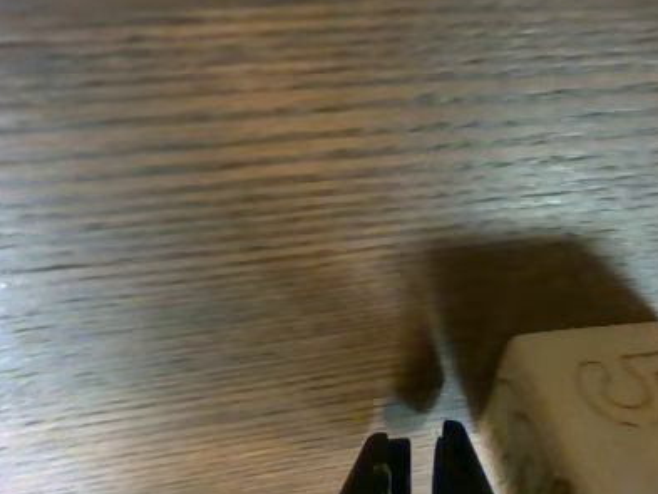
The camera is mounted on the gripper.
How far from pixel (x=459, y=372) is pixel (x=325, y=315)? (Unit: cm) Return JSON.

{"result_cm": 3}

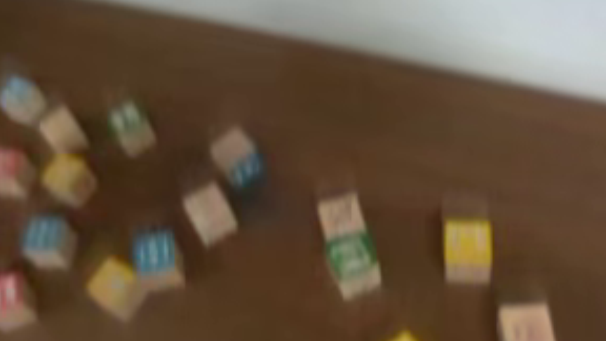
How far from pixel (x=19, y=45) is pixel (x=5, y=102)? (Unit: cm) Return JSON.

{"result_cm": 10}

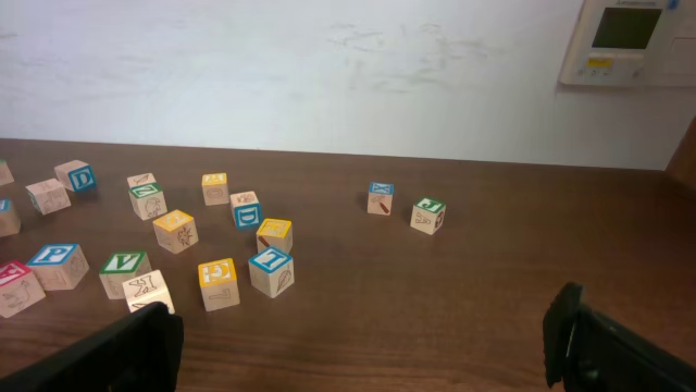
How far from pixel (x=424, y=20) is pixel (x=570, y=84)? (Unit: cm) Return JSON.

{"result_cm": 26}

